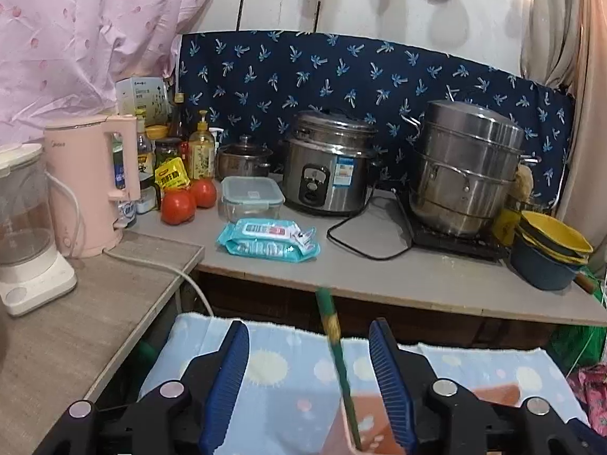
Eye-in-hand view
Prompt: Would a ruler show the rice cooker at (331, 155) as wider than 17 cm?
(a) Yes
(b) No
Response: a

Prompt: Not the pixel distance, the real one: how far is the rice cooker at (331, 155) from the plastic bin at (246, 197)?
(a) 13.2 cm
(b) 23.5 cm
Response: b

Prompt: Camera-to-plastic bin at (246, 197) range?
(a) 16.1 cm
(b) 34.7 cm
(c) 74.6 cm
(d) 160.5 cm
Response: c

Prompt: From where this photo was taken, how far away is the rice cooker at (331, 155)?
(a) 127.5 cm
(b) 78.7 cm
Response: b

